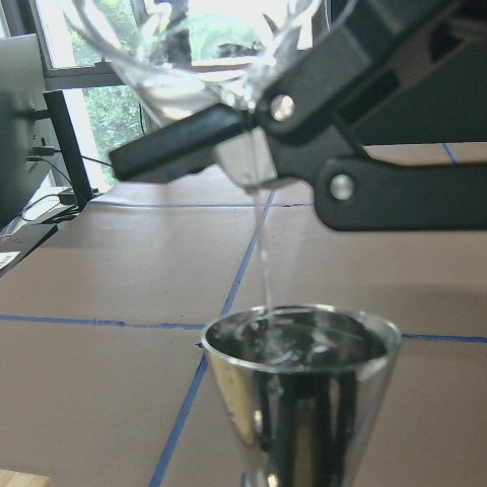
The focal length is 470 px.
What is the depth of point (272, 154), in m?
0.11
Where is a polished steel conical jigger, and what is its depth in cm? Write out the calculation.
Location: (296, 433)
Edge pixels: (222, 396), (381, 396)
Apparent size = 381 − 222 = 159 px
Actual size ≈ 8.1 cm
Distance from the camera = focal length × actual size / apparent size = 470 × 8.1 / 159 = 23.9 cm
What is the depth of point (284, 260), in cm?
75.1
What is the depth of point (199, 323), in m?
0.62
